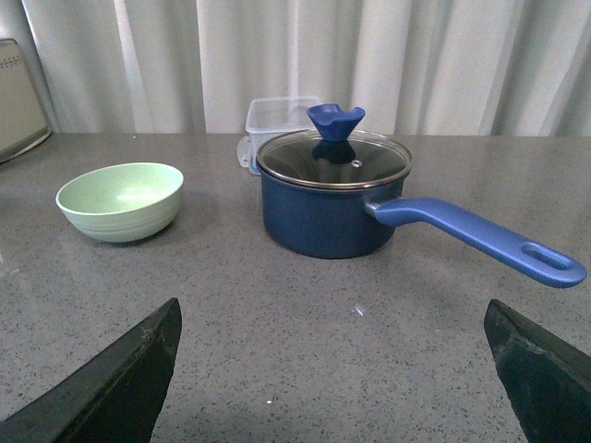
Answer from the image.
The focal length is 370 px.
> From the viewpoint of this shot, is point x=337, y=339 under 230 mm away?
no
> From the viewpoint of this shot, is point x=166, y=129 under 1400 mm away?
yes
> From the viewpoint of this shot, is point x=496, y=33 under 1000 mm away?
yes
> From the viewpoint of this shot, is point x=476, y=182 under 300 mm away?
no
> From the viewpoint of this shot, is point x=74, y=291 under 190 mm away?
no
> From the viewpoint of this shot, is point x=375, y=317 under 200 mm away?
no
